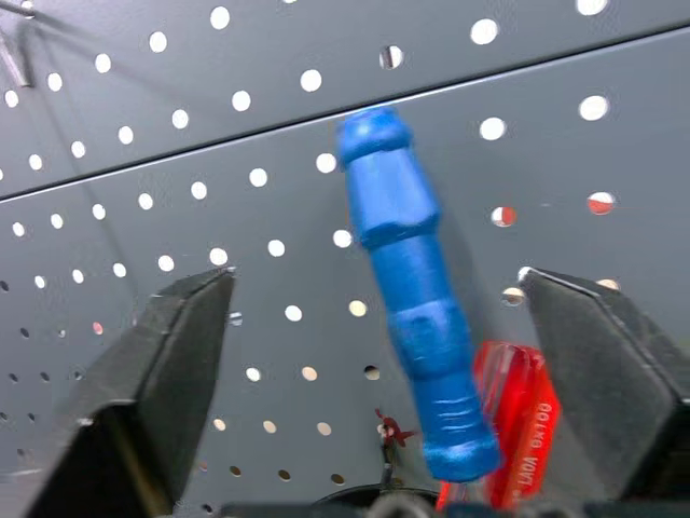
If you measured straight from the red handle at <512, 422> to the blue-handled screwdriver at <415, 291> with a ruler, what would you get (cm)?
~5.0 centimetres
What is the distance between the camera and the red handle at <512, 422> (cm)?
~12.1 centimetres
What's the distance to the blue-handled screwdriver at <415, 291> from the camera position (cm)?
~10.9 centimetres
how far away is the spot at pixel <318, 311> from the camera in this shot
Use cm.
~16.5 centimetres
farther from camera: the spot at pixel <404, 283> or the spot at pixel <154, 92>?
the spot at pixel <154, 92>
How far does the camera sit from the spot at pixel <246, 161> (cm)?
~15.9 centimetres
What depth would a depth sensor at the camera report for the spot at pixel <146, 455> (cm)?
~6.4 centimetres
